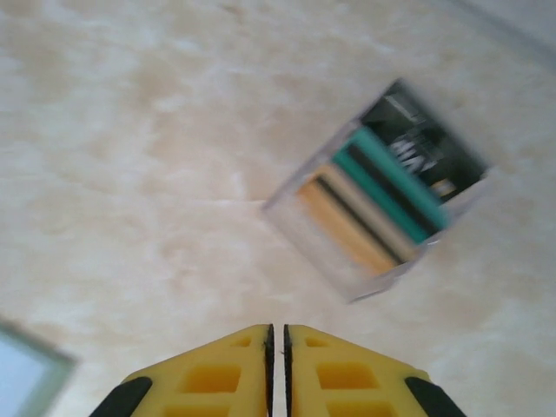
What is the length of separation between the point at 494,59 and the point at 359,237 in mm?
246

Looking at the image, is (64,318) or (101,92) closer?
(64,318)

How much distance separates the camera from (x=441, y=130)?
22.9 centimetres

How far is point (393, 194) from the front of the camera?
0.236m

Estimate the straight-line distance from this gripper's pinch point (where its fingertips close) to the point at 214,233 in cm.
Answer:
18.6

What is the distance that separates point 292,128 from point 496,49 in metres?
0.228

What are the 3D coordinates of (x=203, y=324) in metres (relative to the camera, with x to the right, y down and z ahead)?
(-0.056, 0.085, 0.258)

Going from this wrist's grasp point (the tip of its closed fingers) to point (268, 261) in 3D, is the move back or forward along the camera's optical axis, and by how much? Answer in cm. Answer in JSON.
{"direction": "forward", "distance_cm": 17.9}

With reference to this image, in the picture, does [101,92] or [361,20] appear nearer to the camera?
[101,92]

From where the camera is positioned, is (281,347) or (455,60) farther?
(455,60)

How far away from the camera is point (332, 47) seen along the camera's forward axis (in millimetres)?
314

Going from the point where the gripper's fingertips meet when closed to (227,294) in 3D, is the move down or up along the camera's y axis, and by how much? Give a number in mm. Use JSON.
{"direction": "down", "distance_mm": 29}

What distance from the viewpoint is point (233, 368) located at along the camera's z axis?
0.228ft

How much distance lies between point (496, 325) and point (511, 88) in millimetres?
226

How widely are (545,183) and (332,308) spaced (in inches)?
9.27

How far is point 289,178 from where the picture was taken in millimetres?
287

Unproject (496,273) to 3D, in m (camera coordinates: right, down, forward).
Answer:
(0.190, 0.053, 0.294)

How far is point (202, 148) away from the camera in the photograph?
282 millimetres

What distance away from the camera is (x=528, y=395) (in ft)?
0.915

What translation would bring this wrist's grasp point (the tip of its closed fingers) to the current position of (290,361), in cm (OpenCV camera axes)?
(0.2, -0.3, -2.1)

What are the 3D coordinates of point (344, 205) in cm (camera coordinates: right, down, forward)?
(4.7, -0.5, 24.1)

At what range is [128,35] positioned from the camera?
0.957 feet

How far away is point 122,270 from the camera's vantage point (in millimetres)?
258

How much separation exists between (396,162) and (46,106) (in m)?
0.276

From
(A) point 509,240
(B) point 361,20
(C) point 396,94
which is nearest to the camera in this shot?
(C) point 396,94

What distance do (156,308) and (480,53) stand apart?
379 mm

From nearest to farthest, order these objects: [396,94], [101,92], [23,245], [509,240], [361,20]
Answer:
[396,94] < [23,245] < [101,92] < [509,240] < [361,20]
